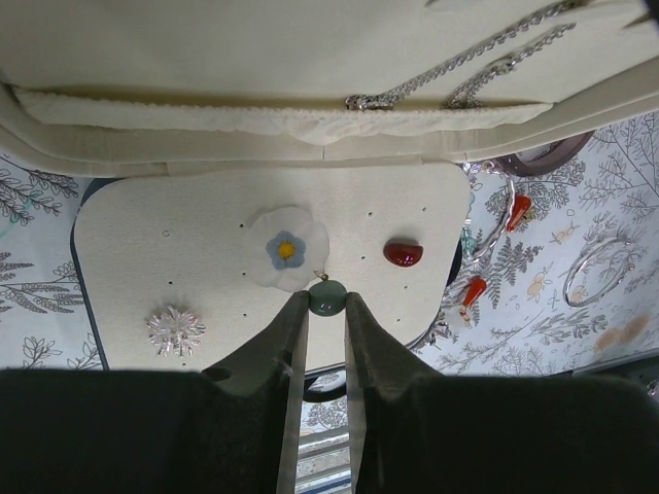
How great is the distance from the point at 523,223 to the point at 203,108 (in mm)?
218

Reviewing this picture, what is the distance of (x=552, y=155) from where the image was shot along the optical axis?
0.738 ft

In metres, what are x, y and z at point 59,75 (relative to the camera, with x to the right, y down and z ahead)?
(-0.055, -0.035, 0.079)

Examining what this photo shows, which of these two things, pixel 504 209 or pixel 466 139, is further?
pixel 504 209

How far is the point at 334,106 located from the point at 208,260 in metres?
0.070

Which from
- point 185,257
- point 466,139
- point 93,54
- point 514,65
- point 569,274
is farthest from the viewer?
point 569,274

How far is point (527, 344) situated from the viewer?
33.1 cm

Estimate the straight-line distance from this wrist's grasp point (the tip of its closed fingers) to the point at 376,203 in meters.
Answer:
0.045

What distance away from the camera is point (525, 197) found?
0.236 m

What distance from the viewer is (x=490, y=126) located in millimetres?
150

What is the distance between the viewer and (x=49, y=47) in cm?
7.0

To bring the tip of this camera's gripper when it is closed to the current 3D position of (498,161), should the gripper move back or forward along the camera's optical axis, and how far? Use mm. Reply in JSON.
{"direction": "forward", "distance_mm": 60}

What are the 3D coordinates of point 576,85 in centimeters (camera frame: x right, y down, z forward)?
(7.2, -4.9, 11.7)

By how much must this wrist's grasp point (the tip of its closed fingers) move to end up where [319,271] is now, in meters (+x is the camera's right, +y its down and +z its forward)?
(-0.001, -0.011, 0.006)

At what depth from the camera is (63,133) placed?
4.19 inches

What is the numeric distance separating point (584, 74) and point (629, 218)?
24.4 cm

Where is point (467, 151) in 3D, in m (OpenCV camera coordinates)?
(0.055, -0.041, 0.162)

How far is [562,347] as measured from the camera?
0.359 metres

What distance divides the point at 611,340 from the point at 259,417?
0.451 metres

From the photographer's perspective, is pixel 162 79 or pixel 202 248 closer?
pixel 162 79

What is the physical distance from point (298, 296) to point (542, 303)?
24.4 centimetres

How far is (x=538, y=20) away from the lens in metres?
0.077

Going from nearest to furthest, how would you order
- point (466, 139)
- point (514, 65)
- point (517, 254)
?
point (514, 65), point (466, 139), point (517, 254)

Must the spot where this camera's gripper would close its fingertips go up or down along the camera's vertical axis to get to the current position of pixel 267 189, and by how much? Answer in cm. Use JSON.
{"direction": "up", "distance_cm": 4.0}

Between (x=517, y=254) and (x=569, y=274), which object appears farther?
(x=569, y=274)

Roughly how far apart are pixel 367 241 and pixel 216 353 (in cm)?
7.9

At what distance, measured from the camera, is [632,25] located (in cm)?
8.4
